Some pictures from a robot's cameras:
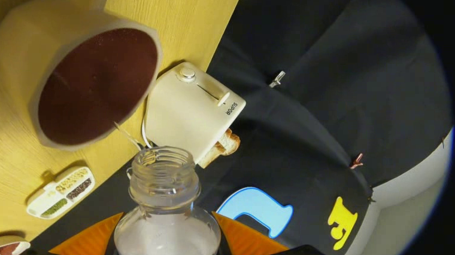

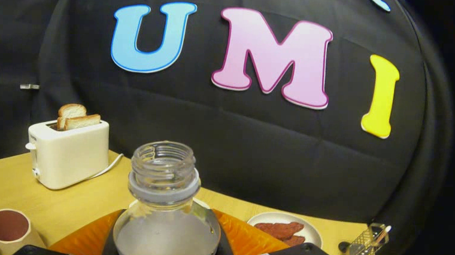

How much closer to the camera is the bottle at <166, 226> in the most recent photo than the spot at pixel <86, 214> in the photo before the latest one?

31.2 centimeters.

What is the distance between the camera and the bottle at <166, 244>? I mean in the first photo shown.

About 8.2 centimeters.

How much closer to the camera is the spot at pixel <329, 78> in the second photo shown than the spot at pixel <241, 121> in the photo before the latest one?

35.6 centimeters.

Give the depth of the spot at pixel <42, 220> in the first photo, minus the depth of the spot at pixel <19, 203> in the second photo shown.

3.9 centimeters.

